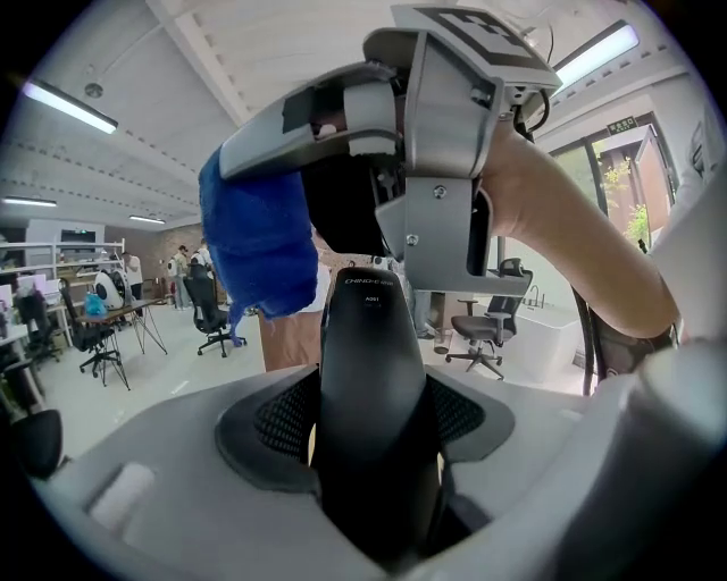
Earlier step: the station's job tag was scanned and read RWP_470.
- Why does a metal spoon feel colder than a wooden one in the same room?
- Metal conducts heat away from your hand faster than wood does.
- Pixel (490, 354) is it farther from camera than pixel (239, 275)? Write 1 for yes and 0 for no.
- 1
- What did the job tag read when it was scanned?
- RWP_470
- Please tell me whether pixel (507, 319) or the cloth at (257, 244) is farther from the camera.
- Between pixel (507, 319) and the cloth at (257, 244), the greater distance from the camera belongs to pixel (507, 319).
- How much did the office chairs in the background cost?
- I can't tell what the chairs cost from a photo.
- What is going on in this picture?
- A gripper device with a person's arm behind it is holding up some soft material in a bright office with desks, chairs and a few people in the background.
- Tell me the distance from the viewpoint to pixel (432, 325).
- Relative to the camera, pixel (432, 325) sits at a depth of 2.414 m.
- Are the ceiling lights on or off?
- The ceiling lights are on.
